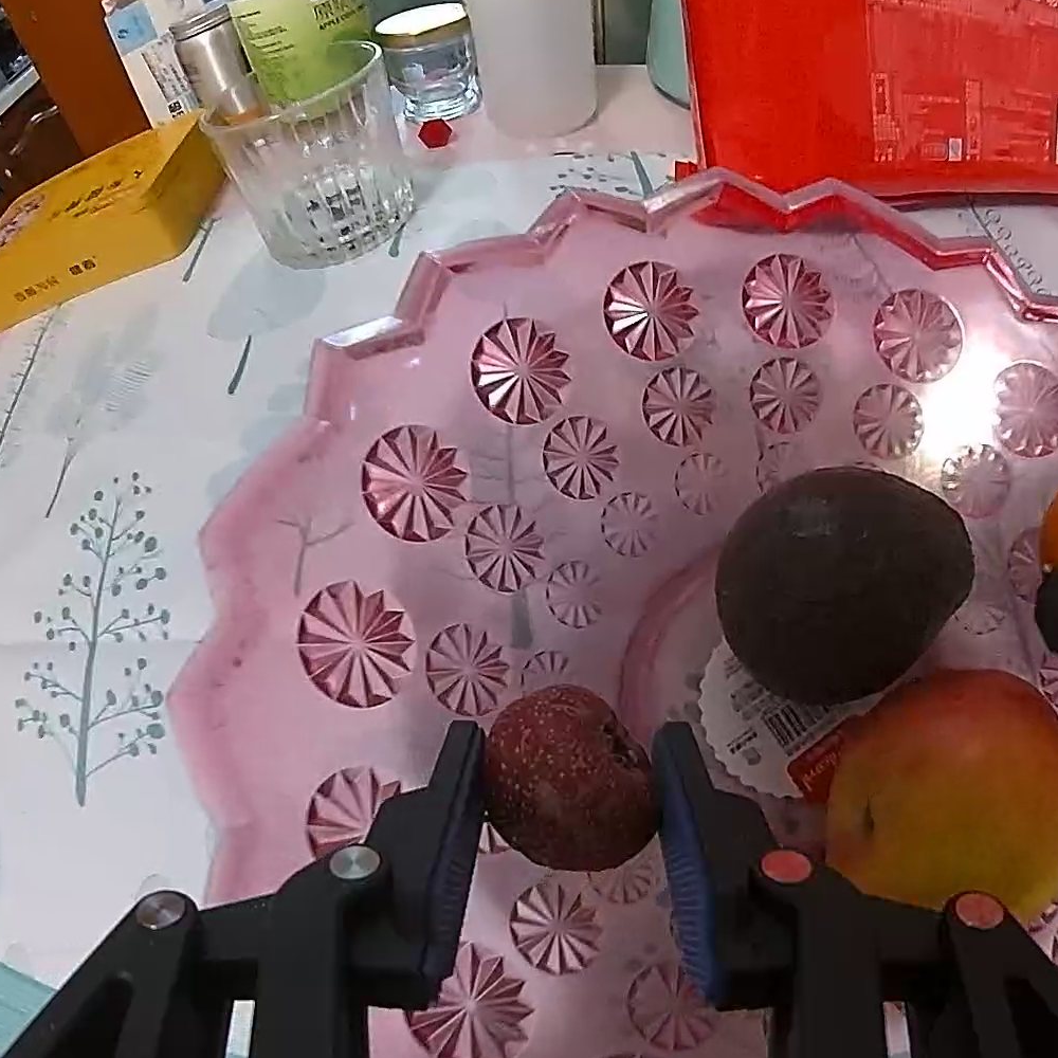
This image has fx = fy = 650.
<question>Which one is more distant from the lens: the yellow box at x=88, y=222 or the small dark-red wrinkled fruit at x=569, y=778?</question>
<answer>The yellow box.</answer>
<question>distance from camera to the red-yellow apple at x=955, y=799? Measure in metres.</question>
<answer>0.101 metres.</answer>
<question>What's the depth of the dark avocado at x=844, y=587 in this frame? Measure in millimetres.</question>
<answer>131 millimetres.</answer>
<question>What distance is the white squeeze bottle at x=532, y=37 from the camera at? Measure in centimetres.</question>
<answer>23.8 centimetres.</answer>
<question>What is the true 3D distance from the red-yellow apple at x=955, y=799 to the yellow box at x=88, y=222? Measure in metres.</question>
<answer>0.430 metres.</answer>
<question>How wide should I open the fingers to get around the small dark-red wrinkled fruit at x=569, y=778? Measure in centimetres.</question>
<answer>2.8 centimetres.</answer>
